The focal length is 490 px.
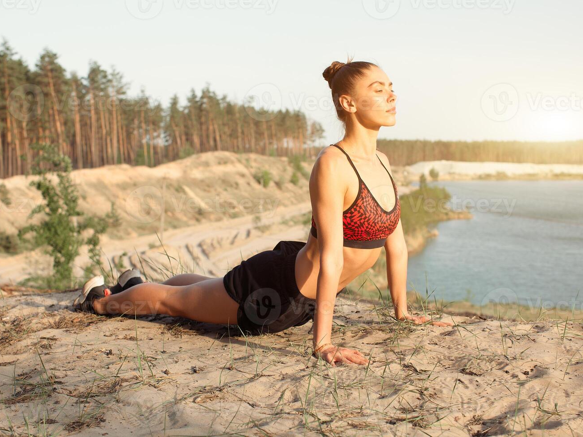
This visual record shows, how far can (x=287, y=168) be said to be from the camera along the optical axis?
6763cm

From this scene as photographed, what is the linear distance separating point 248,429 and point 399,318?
190cm

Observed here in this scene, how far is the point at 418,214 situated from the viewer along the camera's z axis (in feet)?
168

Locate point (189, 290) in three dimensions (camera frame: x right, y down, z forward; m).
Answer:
(-0.77, 0.54, 3.68)

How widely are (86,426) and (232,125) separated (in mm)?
74410

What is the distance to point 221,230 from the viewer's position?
37961mm

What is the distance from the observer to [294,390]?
2.41 meters

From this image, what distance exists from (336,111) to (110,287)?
2592 mm

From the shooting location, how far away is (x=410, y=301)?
185 inches

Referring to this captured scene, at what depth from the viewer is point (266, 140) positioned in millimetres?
78767

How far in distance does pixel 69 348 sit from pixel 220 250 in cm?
2749

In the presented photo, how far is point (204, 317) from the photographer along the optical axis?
3.62m

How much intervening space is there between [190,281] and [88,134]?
54.3 meters

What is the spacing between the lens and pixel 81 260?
26.8m

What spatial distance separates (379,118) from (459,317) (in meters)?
1.90

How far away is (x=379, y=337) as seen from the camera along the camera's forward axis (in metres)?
3.34

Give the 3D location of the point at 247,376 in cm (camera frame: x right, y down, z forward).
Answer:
(-23, 85, 263)

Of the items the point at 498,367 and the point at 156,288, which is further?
the point at 156,288

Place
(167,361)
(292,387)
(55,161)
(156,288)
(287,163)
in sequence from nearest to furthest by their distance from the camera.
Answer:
(292,387), (167,361), (156,288), (55,161), (287,163)

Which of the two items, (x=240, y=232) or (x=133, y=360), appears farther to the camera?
(x=240, y=232)

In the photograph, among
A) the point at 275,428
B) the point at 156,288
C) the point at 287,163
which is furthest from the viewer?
the point at 287,163

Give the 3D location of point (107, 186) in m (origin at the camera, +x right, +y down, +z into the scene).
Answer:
(-15.40, -2.67, 40.97)

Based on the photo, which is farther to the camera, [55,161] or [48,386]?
[55,161]
